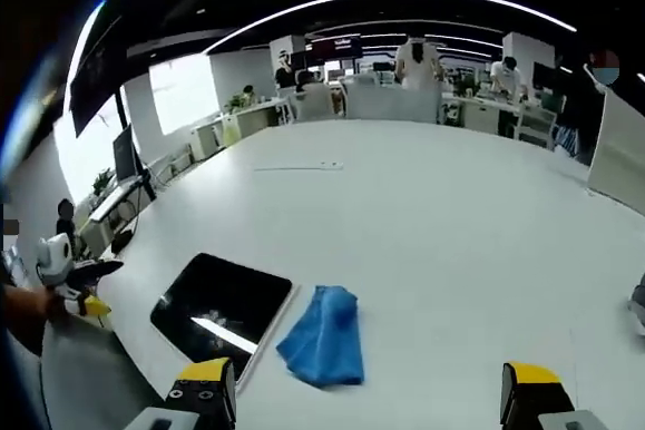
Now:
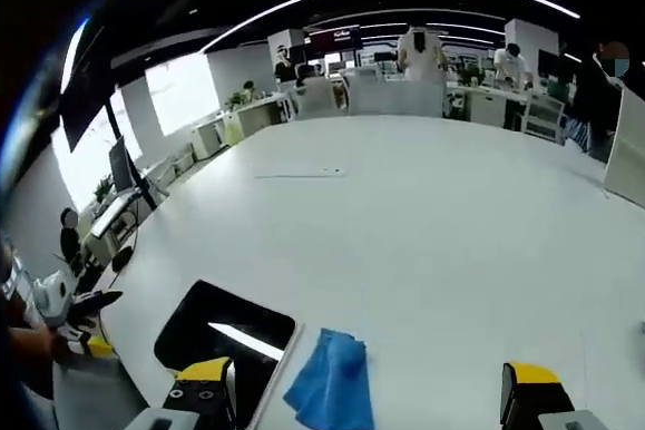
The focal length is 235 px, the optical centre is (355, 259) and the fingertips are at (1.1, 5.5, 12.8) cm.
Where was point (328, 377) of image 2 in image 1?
[320, 327]
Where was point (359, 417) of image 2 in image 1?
[349, 364]
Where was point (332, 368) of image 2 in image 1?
[325, 317]
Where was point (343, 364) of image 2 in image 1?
[335, 313]
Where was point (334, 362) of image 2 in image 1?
[327, 311]
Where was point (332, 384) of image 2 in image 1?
[324, 334]
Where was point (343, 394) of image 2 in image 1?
[334, 343]
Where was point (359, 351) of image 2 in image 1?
[351, 301]
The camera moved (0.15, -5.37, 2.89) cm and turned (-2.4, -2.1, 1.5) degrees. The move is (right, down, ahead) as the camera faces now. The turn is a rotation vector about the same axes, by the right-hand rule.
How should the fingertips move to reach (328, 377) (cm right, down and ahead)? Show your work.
In image 1: (320, 327)
Lens distortion: too large to triangulate
Depth by eye ≈ 21.0 cm
Right of the camera ≈ -2.7 cm
Down from the camera ≈ 11.6 cm
From the fingertips = (right, down, depth) - fingertips = (-2.7, 11.6, 21.0) - (1.1, 5.5, 12.8) = (-3.8, 6.1, 8.2) cm
Between the fingers? no
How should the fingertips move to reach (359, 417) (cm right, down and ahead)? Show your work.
In image 1: (349, 364)
Lens distortion: too large to triangulate
Depth by eye ≈ 18.3 cm
Right of the camera ≈ 0.4 cm
Down from the camera ≈ 14.7 cm
From the fingertips = (right, down, depth) - fingertips = (0.4, 14.7, 18.3) - (1.1, 5.5, 12.8) = (-0.7, 9.2, 5.5) cm
Between the fingers? no
